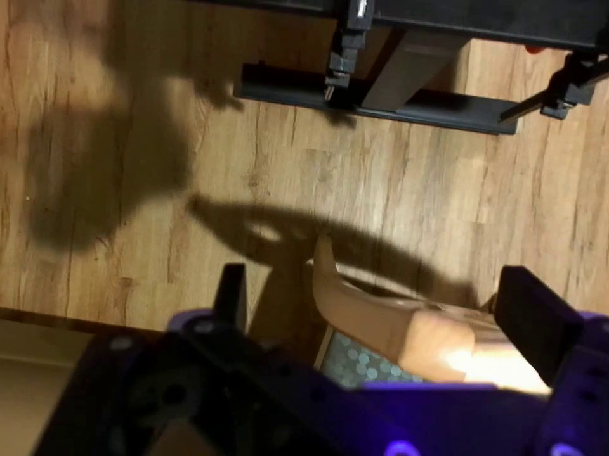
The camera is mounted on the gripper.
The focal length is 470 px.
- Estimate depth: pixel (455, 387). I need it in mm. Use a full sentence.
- In this image, the depth of pixel (455, 387) is roughly 98 mm.
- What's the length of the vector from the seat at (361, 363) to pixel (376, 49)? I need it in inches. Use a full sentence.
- Between the seat at (361, 363) and pixel (376, 49), the distance is 29.9 in.
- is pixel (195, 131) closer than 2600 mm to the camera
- yes
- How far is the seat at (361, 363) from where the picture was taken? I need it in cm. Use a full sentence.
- Relative to the camera, the seat at (361, 363) sits at a depth of 65.0 cm.
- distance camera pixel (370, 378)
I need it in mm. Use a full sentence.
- Pixel (370, 378) appears at a camera distance of 649 mm.
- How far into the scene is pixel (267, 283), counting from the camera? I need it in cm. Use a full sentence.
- The z-distance from the camera to pixel (267, 283) is 114.2 cm.
